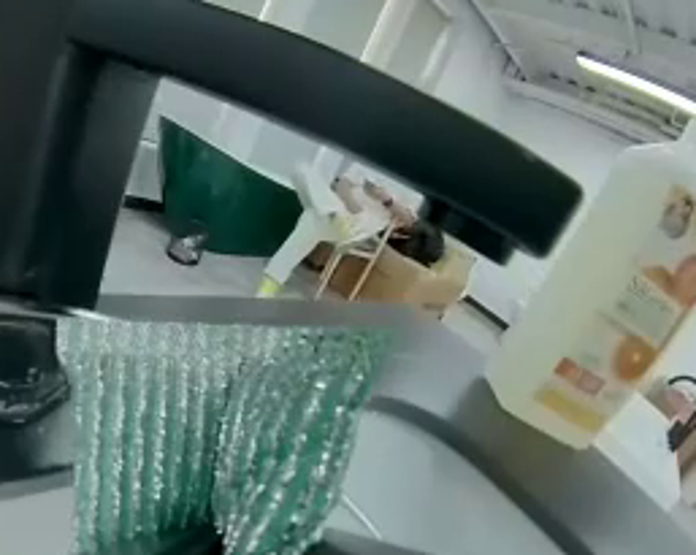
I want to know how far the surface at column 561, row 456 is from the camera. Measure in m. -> 0.282 meters
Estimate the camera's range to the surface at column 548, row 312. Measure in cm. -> 29.4 centimeters
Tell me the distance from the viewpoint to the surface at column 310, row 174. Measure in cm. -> 218.0 centimeters
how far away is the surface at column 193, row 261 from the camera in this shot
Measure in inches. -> 83.0 inches
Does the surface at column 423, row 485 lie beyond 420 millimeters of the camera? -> No
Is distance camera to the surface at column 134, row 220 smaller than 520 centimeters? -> Yes
